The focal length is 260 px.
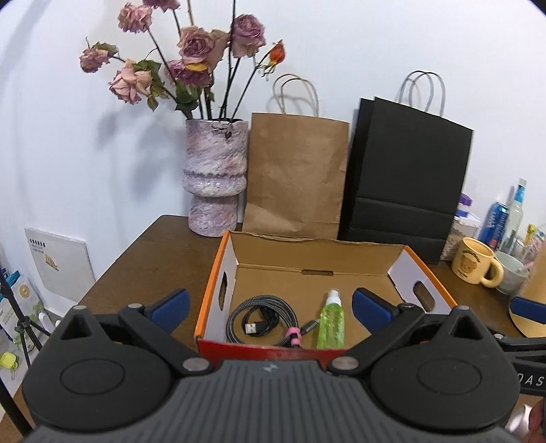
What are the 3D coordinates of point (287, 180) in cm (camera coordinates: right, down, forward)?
(3.3, -9.6, 51.7)

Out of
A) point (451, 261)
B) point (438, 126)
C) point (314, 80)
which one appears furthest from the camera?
point (451, 261)

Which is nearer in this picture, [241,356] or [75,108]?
[241,356]

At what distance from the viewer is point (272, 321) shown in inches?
12.28

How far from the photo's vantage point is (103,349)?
0.056 m

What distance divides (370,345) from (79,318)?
10.4cm

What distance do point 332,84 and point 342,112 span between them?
0.068 meters

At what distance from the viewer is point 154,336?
71 millimetres

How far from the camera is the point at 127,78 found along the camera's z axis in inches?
11.63

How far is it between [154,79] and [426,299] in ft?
1.987

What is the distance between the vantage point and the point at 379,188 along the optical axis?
1.523ft

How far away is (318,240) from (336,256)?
48mm

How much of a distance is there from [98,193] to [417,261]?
81.8 centimetres

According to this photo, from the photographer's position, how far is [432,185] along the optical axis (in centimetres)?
44.9

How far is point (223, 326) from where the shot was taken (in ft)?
0.942

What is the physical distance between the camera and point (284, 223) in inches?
21.37

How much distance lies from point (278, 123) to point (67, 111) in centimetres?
63.9

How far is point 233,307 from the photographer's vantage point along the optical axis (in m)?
0.345

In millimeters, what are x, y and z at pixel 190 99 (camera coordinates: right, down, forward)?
(-150, -237, 413)

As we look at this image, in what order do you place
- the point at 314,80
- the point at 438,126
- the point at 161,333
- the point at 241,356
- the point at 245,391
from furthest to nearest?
the point at 314,80, the point at 438,126, the point at 241,356, the point at 161,333, the point at 245,391

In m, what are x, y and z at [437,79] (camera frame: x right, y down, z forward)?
(0.404, -0.360, 0.444)

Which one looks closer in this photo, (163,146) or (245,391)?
(245,391)

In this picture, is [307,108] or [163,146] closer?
[307,108]
